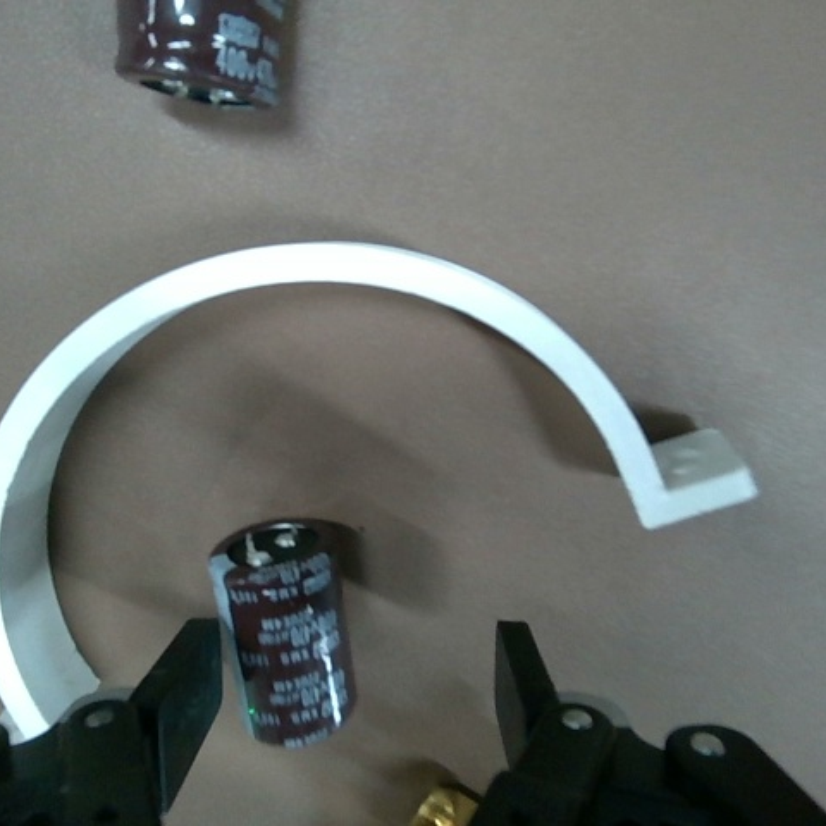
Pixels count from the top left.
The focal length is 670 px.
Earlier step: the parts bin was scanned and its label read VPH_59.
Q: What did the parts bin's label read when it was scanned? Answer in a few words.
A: It read VPH_59
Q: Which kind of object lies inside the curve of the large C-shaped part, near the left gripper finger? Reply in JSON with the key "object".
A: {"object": "capacitor"}
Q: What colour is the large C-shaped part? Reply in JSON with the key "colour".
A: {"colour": "white"}
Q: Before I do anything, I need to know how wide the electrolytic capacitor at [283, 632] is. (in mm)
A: 27
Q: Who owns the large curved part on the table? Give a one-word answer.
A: Unknown
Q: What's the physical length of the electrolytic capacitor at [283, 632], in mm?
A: 52
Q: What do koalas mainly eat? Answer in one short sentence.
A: Koalas mainly eat eucalyptus leaves.
